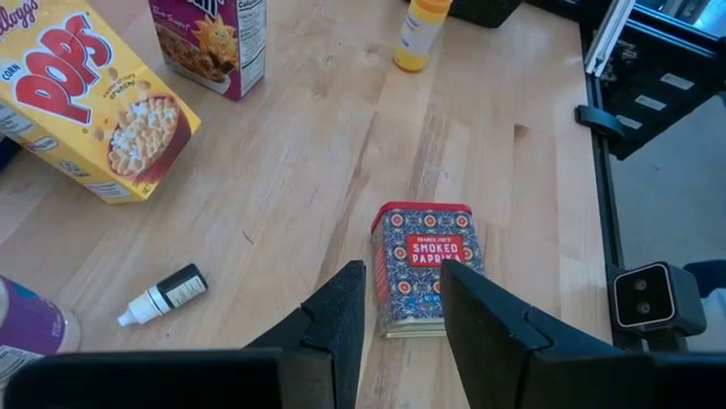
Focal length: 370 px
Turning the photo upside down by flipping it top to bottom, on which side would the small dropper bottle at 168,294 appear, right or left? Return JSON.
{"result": "left"}
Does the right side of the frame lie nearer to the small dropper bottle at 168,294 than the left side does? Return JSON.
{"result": "no"}
